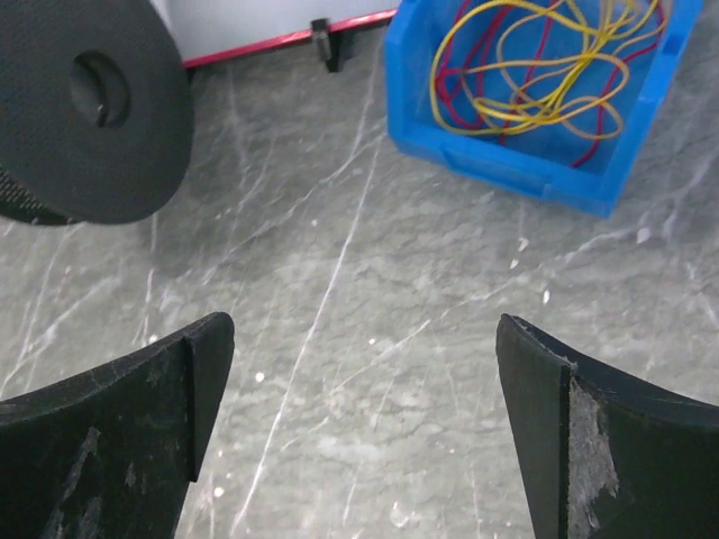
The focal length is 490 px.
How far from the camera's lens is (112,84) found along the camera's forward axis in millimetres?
381

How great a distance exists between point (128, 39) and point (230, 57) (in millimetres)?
100

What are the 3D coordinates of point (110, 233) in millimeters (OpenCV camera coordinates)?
(-236, -35, 473)

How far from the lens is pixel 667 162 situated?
1.045 feet

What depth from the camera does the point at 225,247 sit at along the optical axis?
0.426m

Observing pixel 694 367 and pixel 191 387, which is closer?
pixel 191 387

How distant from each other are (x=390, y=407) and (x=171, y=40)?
0.359 metres

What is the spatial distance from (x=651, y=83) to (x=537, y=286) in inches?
5.83

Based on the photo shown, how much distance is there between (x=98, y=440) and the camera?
8.2cm

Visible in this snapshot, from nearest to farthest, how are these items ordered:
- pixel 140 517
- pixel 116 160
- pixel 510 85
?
pixel 140 517, pixel 510 85, pixel 116 160

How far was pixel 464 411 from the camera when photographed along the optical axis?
0.335m

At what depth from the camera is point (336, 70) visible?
416 millimetres

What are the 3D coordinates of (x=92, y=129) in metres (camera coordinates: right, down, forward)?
(-0.193, -0.101, 0.359)

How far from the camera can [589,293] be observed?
321mm

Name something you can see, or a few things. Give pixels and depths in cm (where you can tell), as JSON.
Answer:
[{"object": "cables", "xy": [526, 110]}, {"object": "blue bin", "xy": [526, 168], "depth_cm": 29.5}]

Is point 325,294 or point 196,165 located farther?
point 196,165

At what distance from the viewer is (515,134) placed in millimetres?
352

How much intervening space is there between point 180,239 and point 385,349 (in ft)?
0.708
